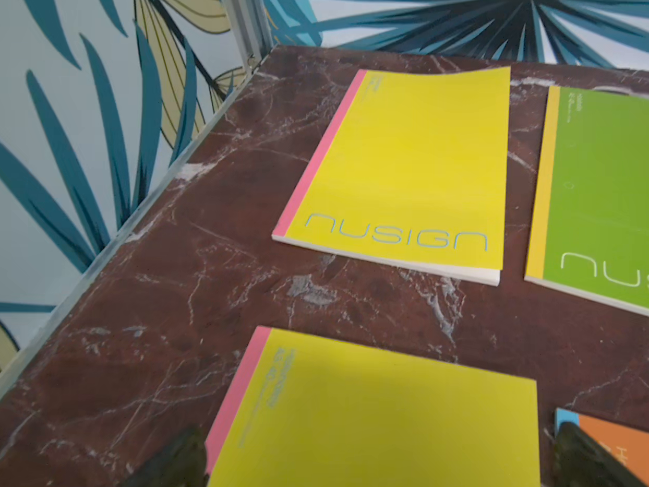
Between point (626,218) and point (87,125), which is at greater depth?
I think point (87,125).
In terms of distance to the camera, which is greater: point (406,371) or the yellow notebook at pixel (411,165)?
I think the yellow notebook at pixel (411,165).
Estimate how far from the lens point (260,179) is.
0.286 m from the camera.
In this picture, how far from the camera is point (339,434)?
Looks like 0.166 m.
